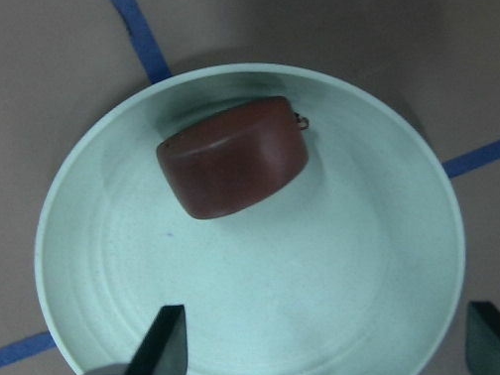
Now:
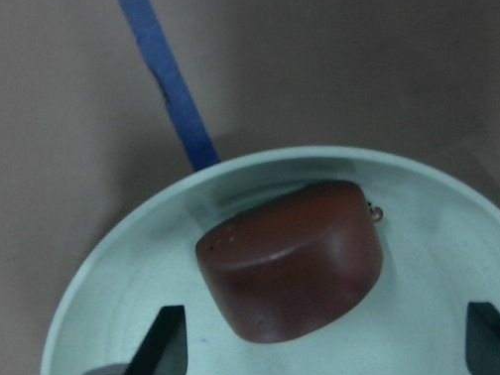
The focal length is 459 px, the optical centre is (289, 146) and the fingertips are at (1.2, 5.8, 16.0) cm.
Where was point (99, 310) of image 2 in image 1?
[81, 205]
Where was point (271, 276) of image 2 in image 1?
[211, 159]
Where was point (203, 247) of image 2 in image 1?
[161, 146]
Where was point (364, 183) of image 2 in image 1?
[294, 99]
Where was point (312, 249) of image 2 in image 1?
[244, 139]
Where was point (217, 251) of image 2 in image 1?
[171, 146]
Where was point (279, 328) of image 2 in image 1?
[219, 203]
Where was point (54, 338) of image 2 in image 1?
[44, 224]
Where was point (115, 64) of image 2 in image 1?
[85, 3]
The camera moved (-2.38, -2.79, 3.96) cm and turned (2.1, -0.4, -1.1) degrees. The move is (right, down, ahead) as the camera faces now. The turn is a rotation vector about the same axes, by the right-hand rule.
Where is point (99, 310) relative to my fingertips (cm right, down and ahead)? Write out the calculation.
In image 1: (81, 205)
Lens distortion: small
Without the rotation = (81, 205) rotated by (-2.1, 0.4, 1.1) degrees = (83, 218)
Shift in y = 218 - 310 = -92 px
Pixels from centre = 218 - 146 = 72 px
Depth = (focal length * move down - pixels from centre * move ahead) / shift = (459 * (-2.79) - 72 * 3.96) / (-92) = (-1280.61 - 285.12) / (-92) = -1565.73 / (-92) = 17.0 cm
Right of the camera = (x - centre x) * depth / focal length = (99 - 289) * 17.0 / 459 = -7.0 cm
Down from the camera = (y - centre y) * depth / focal length = (310 - 146) * 17.0 / 459 = 6.1 cm
From the fingertips = (right, down, depth) - fingertips = (-7.0, 6.1, 17.0) - (1.2, 5.8, 16.0) = (-8.2, 0.3, 1.0) cm
Between the fingers? no
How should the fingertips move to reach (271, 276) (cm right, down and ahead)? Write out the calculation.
In image 1: (211, 159)
Lens distortion: small
Without the rotation = (211, 159) rotated by (-2.1, 0.4, 1.1) degrees = (214, 174)
Shift in y = 174 - 276 = -102 px
Pixels from centre = 174 - 146 = 28 px
Depth = (focal length * move down - pixels from centre * move ahead) / shift = (459 * (-2.79) - 28 * 3.96) / (-102) = (-1280.61 - 110.88) / (-102) = -1391.49 / (-102) = 13.6 cm
Right of the camera = (x - centre x) * depth / focal length = (271 - 289) * 13.6 / 459 = -0.5 cm
Down from the camera = (y - centre y) * depth / focal length = (276 - 146) * 13.6 / 459 = 3.9 cm
From the fingertips = (right, down, depth) - fingertips = (-0.5, 3.9, 13.6) - (1.2, 5.8, 16.0) = (-1.7, -1.9, -2.4) cm
Between the fingers? no
